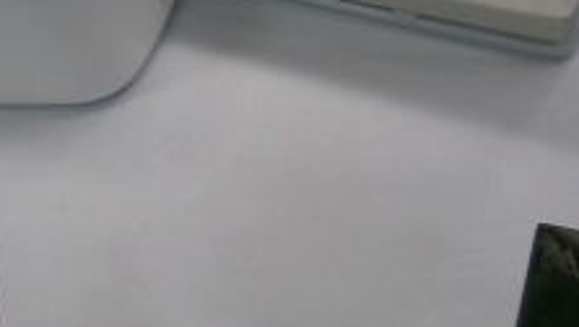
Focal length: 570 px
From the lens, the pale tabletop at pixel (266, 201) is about 18.0cm away.
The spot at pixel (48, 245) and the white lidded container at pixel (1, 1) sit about 8.1cm from each other.
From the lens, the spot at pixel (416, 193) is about 17.9cm away.
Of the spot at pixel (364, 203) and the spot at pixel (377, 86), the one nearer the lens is the spot at pixel (364, 203).
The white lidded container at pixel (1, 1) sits 17.7cm from the camera.
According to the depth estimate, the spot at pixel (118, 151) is 20.0cm from the camera.
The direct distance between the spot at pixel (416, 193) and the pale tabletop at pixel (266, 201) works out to 4.6cm.
